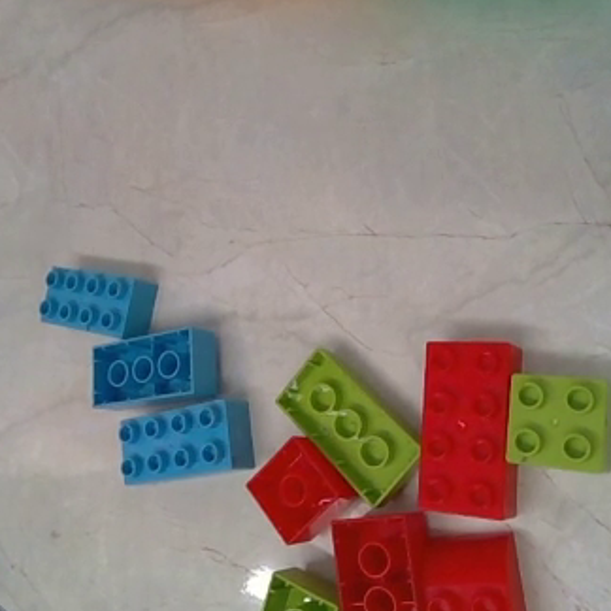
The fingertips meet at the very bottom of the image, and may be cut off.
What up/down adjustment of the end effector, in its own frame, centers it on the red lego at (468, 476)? Down by 9.7 cm
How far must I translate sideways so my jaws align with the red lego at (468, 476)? Right by 7.6 cm
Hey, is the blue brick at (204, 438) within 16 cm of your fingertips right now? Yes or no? No
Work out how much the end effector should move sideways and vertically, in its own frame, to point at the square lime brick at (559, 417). Right by 10.3 cm, down by 7.0 cm
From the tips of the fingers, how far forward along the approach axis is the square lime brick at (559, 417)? Approximately 14.5 cm
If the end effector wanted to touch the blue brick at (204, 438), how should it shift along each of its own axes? Left by 2.4 cm, down by 12.4 cm, forward by 20.9 cm
